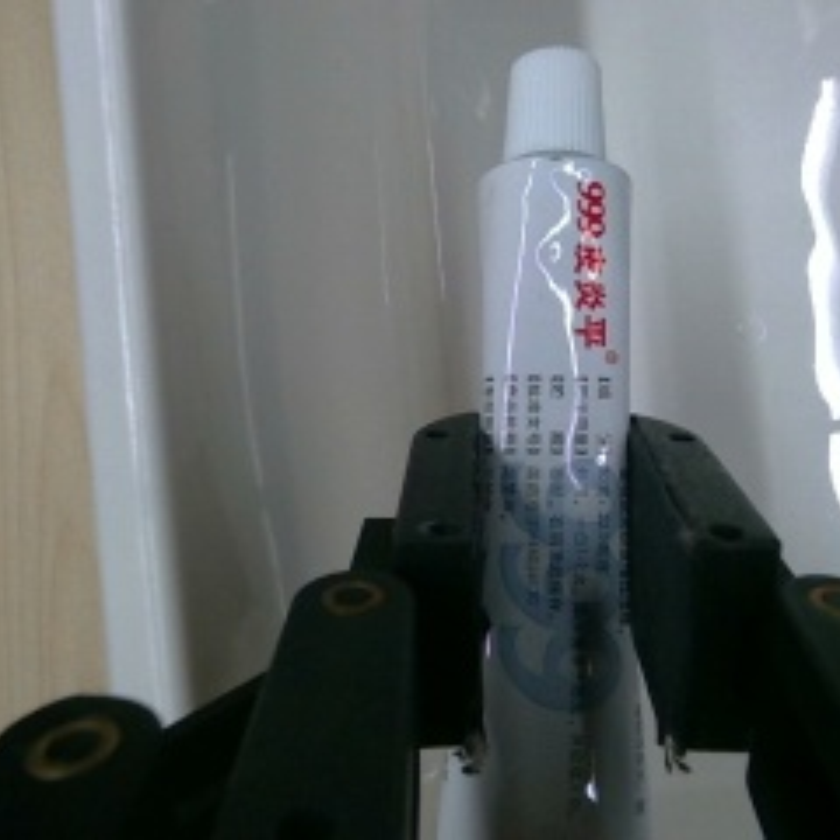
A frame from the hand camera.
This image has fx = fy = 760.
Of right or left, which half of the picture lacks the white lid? Left
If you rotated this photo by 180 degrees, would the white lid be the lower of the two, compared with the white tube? Yes
